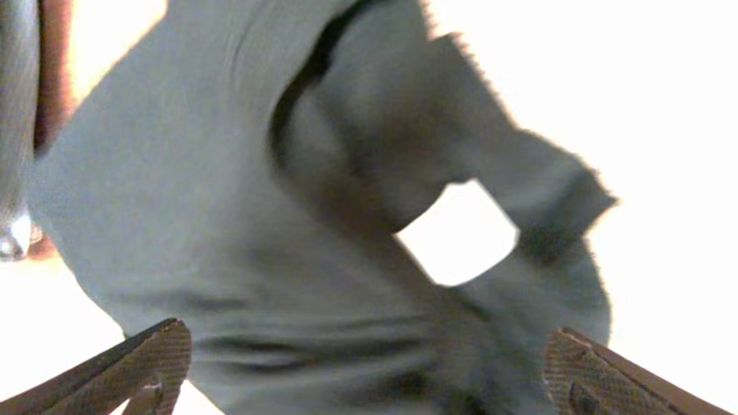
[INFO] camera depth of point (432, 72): 16.2 centimeters.
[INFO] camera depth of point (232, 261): 20.2 centimeters.
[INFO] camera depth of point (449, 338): 19.4 centimeters.
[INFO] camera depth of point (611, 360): 7.3 centimeters.
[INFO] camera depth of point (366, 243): 19.0 centimeters.
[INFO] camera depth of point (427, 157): 17.2 centimeters.
